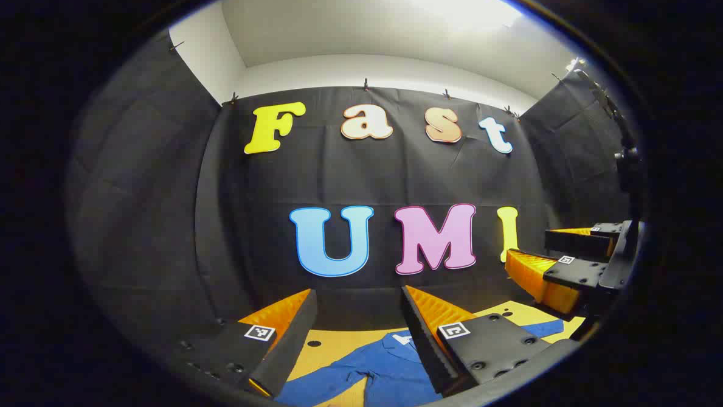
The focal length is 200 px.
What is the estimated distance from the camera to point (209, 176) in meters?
0.719

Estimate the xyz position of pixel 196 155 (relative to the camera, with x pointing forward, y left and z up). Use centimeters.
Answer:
(65.9, 79.0, 26.9)

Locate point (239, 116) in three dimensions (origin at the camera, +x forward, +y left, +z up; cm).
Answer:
(83.6, 67.9, 56.2)

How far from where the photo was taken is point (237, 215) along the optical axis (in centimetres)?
74.7

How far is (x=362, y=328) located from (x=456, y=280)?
48.9cm

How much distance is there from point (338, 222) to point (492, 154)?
0.928m

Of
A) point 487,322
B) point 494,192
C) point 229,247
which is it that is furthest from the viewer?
point 494,192

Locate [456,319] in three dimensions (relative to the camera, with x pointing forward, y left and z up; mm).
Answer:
(79, -53, -71)

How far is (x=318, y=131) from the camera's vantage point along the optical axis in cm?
84.2

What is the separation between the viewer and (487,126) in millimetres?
934

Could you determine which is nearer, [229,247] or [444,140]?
[229,247]

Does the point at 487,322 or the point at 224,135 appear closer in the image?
the point at 487,322

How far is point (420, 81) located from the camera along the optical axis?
104.5 centimetres

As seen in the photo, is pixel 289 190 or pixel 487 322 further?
pixel 289 190

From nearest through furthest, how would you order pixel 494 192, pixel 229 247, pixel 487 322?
pixel 487 322 → pixel 229 247 → pixel 494 192

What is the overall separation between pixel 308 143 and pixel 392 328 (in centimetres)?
103.0

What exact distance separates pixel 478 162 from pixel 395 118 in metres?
0.502

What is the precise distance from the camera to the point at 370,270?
74.5 centimetres

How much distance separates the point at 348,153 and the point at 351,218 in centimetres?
32.4

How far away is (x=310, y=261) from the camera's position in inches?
28.91

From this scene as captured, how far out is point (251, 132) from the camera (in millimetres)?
820

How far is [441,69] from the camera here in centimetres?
106.8

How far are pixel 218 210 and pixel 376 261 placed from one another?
29.90 inches
